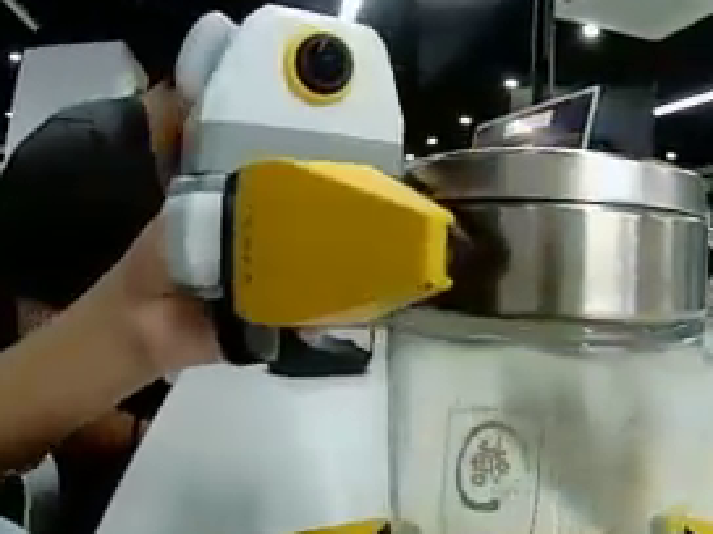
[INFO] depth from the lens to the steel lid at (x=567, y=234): 64 millimeters
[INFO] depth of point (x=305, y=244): 78 millimeters
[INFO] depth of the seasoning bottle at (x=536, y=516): 69 millimeters
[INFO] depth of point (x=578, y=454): 67 millimeters
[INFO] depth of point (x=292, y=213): 80 millimeters
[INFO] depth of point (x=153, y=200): 665 millimeters
